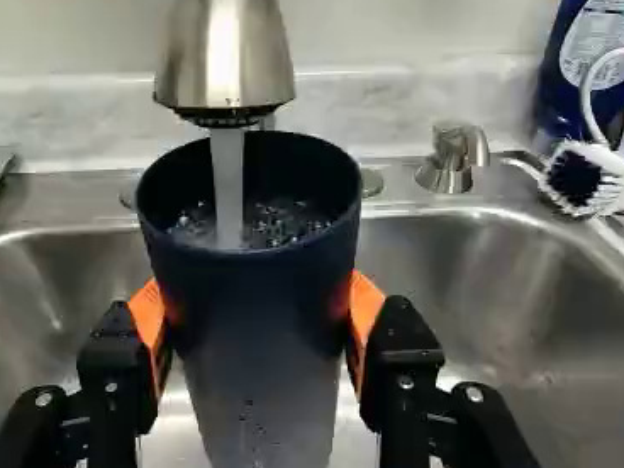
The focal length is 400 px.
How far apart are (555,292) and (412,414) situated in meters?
0.314

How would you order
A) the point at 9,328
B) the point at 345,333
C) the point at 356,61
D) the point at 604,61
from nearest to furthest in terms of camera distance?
1. the point at 345,333
2. the point at 9,328
3. the point at 604,61
4. the point at 356,61

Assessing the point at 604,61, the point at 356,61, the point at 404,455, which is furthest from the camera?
the point at 356,61

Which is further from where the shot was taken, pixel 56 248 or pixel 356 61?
pixel 356 61

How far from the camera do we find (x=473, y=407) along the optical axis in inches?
4.95

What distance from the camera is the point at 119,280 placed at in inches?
14.09

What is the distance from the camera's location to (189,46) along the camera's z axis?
0.128 metres

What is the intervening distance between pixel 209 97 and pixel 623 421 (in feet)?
1.221

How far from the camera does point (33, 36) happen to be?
361 mm

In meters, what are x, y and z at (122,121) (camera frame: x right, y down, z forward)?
(-0.206, -0.123, 0.412)

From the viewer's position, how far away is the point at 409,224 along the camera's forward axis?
391 mm

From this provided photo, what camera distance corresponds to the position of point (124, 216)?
1.150ft

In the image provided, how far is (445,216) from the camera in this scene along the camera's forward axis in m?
0.393

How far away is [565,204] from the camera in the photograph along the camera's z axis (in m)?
0.383

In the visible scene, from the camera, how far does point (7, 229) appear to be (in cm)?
32.4

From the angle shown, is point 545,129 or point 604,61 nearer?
point 604,61

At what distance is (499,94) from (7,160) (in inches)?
21.41

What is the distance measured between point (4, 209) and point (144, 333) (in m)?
0.322

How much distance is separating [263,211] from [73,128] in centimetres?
35.4

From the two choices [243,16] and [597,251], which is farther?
[597,251]

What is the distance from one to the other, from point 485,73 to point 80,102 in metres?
0.438

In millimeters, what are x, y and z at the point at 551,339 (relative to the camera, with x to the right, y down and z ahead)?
(205, 91, 388)

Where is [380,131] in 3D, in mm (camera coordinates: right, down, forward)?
(77, -118, 472)
